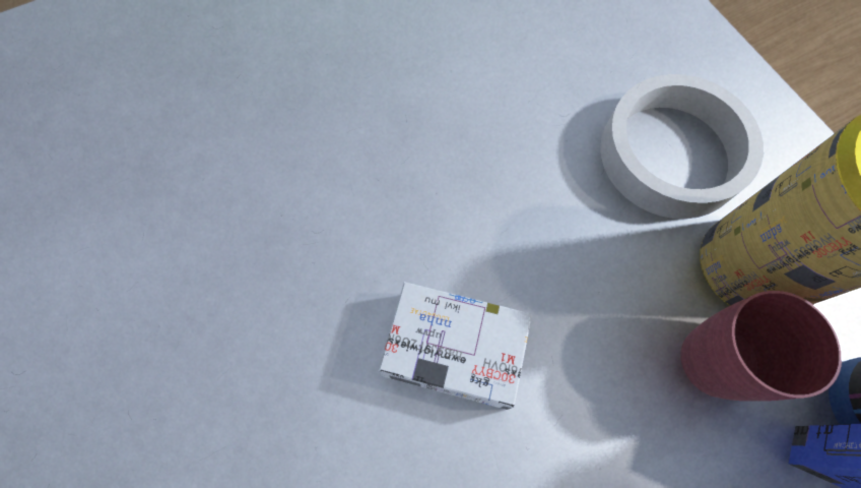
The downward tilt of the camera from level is 69°.
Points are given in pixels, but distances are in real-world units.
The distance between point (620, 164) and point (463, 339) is 14.9 centimeters.
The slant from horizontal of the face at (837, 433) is 90°.
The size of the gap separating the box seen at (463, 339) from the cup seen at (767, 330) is 8.8 centimeters.
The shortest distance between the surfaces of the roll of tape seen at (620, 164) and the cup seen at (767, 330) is 6.6 centimeters.
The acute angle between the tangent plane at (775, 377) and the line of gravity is 6°.
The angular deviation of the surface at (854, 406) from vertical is 1°.
